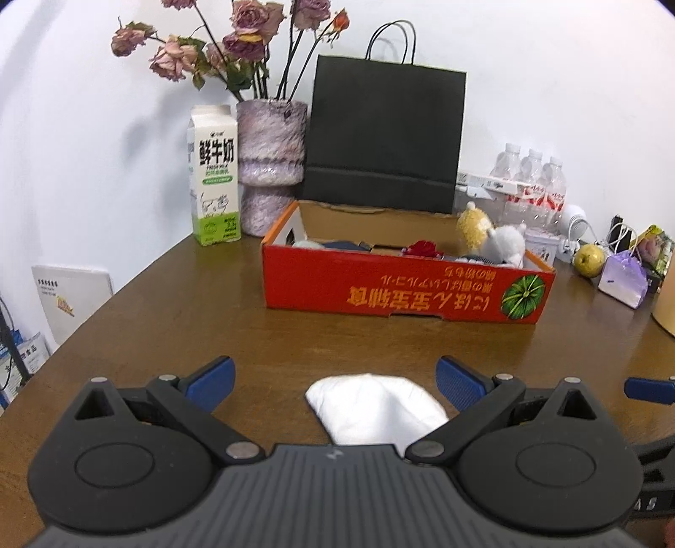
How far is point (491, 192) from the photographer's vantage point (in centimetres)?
48.8

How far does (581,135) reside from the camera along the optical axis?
0.518 metres

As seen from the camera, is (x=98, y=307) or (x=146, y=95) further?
(x=98, y=307)

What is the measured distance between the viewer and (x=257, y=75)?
16.13 inches

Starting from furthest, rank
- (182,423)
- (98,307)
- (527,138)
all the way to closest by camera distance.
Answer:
(98,307), (527,138), (182,423)

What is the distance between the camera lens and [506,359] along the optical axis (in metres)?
0.267

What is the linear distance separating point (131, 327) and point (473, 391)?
0.308m

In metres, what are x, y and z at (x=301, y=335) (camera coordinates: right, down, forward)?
(-0.032, 0.051, 0.289)

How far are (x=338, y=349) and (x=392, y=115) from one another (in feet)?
1.260

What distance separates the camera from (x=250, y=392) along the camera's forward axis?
21.8 cm

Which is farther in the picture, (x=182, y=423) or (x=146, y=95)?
(x=146, y=95)

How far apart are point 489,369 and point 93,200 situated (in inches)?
35.58

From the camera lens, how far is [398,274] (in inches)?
11.84

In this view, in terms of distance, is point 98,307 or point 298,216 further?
point 98,307

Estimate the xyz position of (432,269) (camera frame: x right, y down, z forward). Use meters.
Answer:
(0.094, -0.011, 0.298)

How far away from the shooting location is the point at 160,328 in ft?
0.905

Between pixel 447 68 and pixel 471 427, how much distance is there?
0.659 meters

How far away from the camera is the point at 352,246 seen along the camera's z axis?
0.434 metres

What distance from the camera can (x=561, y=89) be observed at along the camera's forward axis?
478 mm

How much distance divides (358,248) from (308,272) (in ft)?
0.459

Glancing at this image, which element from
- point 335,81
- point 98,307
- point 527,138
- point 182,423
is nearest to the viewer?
point 182,423

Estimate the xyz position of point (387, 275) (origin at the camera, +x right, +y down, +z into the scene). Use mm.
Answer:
(50, -6, 302)

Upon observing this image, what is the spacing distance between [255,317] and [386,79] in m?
0.414
